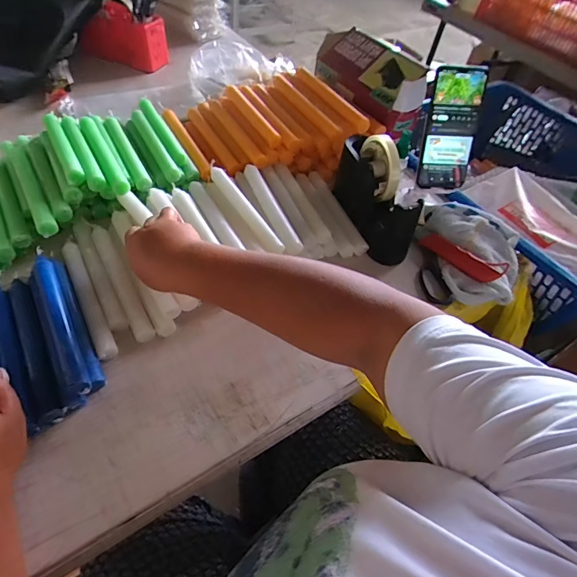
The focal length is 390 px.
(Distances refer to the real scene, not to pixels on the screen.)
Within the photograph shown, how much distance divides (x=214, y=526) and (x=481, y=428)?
45.4cm

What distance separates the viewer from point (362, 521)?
24.6cm

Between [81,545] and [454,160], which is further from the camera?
[454,160]

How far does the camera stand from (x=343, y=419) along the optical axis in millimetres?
595

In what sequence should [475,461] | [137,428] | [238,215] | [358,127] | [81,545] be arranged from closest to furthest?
[475,461] → [81,545] → [137,428] → [238,215] → [358,127]

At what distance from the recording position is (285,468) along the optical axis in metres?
0.593

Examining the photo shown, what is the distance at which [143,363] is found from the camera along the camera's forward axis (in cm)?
44.9

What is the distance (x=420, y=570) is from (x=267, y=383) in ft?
0.870

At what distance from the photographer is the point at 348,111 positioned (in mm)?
657

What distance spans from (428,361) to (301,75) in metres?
0.628

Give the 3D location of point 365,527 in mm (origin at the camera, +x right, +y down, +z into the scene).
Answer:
(48, 148, 241)

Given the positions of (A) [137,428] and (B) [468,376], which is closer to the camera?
(B) [468,376]

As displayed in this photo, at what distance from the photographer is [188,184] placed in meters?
0.622

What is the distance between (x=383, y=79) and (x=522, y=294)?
1.446ft

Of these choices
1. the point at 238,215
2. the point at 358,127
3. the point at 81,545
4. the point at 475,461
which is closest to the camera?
the point at 475,461

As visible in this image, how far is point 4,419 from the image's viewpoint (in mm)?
349

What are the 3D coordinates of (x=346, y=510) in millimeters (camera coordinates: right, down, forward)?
(39, 150, 261)

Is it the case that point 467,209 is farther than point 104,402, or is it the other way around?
point 467,209

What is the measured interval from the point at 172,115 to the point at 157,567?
27.61 inches

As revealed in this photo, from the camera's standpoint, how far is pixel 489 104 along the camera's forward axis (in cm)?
107.8

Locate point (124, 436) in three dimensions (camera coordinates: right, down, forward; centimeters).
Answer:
(-16.8, 15.2, 39.8)

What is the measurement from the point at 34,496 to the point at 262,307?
0.884 feet

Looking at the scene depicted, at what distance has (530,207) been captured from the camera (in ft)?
2.349
